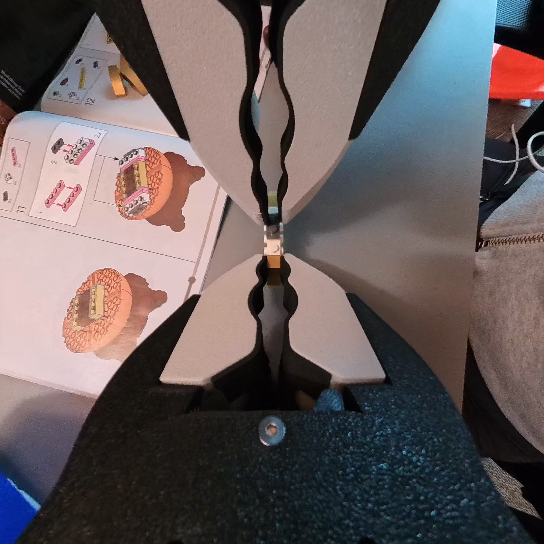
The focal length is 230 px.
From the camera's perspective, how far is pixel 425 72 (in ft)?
0.66

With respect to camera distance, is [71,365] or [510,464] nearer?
[71,365]

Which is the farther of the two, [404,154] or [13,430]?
[404,154]

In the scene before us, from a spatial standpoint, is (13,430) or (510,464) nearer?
(13,430)

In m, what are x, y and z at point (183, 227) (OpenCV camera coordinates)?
(-0.065, -0.033, 0.167)

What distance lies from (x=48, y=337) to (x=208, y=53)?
18.7 centimetres

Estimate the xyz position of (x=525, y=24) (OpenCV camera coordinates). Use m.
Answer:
(0.283, -0.277, 0.255)

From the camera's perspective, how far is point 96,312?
0.15 metres

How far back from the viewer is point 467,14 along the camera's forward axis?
218mm

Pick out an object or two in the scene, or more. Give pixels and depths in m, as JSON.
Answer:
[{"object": "small lego strip", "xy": [273, 249], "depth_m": 0.132}, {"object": "open instruction booklet", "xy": [97, 241], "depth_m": 0.166}, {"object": "grey table", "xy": [367, 236], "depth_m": 0.167}]

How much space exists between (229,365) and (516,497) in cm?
115.7

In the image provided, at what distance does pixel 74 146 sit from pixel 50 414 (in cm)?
18.8

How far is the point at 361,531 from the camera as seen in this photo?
0.122ft

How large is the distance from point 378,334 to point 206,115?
96 mm

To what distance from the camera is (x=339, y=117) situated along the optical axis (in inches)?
3.13

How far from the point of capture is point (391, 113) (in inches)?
7.56

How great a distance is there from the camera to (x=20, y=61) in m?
0.18

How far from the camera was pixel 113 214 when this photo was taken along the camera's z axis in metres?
0.17
